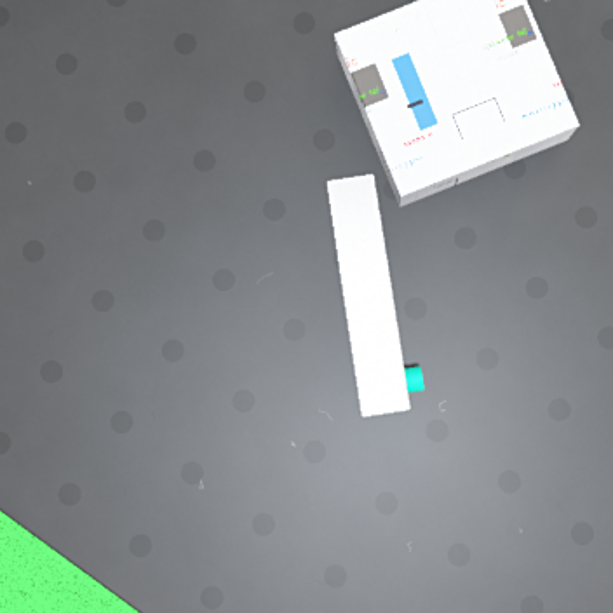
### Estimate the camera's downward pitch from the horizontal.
approx. 82°

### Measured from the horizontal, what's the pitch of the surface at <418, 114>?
approx. 0°

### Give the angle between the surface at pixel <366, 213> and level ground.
approx. 0°

